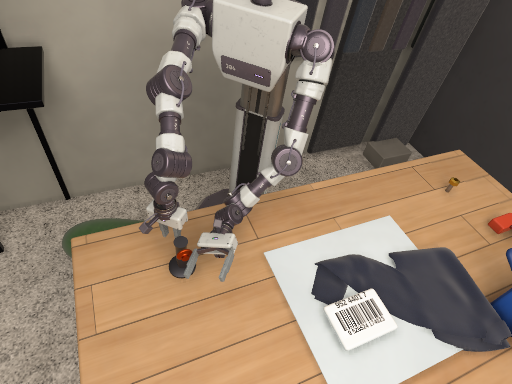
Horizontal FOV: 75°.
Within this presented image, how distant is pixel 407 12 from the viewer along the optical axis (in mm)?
2091

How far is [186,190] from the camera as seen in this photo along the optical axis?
91.12 inches

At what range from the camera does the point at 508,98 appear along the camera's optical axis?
221.0cm

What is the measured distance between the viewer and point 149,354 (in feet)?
3.015

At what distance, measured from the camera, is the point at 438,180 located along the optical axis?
159.1 cm

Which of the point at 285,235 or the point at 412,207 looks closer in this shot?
the point at 285,235

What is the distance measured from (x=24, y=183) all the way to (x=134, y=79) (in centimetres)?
91.4

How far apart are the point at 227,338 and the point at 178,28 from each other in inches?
36.71

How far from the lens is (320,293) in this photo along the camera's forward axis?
1.091 metres

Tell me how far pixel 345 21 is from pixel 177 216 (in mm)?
1712

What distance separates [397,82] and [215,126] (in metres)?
1.352

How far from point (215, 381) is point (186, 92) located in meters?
0.784

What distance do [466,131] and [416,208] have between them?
1503 millimetres

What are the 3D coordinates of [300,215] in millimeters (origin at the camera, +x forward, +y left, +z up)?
(1333, -178, -94)

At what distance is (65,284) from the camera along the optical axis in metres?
1.757

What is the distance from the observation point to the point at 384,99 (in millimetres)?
2662

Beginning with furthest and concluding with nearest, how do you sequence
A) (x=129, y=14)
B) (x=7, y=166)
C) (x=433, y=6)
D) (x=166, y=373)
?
(x=433, y=6)
(x=7, y=166)
(x=129, y=14)
(x=166, y=373)

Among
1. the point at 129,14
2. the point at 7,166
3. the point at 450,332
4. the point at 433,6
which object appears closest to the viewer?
the point at 450,332

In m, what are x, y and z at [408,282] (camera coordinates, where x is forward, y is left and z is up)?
(1.158, -0.531, -0.315)

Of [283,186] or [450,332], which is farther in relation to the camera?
[283,186]

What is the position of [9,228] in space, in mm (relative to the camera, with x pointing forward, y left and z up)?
(1942, 1439, -213)

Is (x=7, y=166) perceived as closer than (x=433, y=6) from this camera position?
Yes

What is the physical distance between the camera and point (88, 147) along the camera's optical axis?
6.358ft
